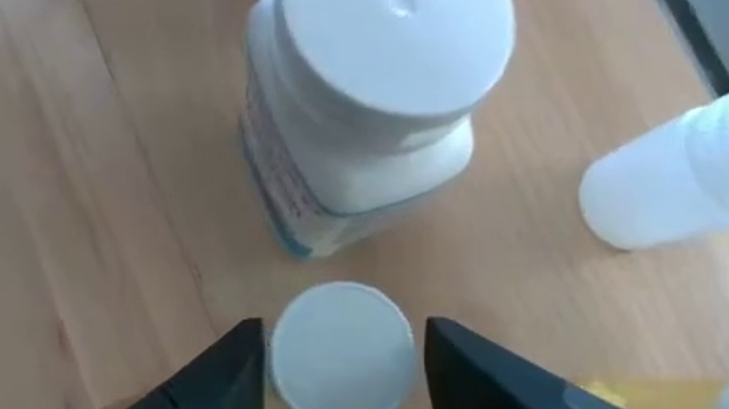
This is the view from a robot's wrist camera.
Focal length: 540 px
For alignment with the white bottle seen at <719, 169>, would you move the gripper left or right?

Right for the white bottle seen at <719, 169>.

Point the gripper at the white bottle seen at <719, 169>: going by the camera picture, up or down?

Up.

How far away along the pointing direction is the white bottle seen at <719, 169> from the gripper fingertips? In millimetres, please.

It's 31 millimetres.

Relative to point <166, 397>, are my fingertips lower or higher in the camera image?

In the camera image, the fingertips appear higher than point <166, 397>.

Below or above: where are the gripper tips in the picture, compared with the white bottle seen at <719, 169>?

In the picture, the gripper tips are below the white bottle seen at <719, 169>.

